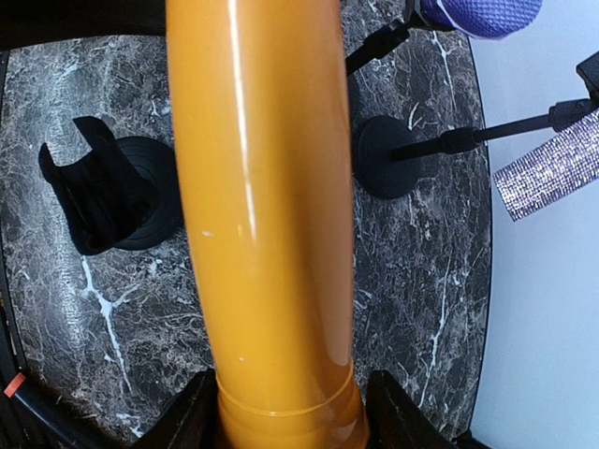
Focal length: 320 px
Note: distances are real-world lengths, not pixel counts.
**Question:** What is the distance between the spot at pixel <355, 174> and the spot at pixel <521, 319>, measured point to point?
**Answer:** 42.2 cm

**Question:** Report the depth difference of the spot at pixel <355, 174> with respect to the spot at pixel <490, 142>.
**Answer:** -12.2 cm

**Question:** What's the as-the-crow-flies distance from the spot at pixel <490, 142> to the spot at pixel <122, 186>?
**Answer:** 60.3 cm

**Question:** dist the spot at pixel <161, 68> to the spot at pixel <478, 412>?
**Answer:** 82.8 cm

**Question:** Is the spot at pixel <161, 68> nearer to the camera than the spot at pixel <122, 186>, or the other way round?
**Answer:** the spot at pixel <122, 186>

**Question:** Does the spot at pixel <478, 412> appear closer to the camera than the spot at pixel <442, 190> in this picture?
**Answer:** nope

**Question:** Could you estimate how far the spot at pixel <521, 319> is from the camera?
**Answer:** 46.2 cm

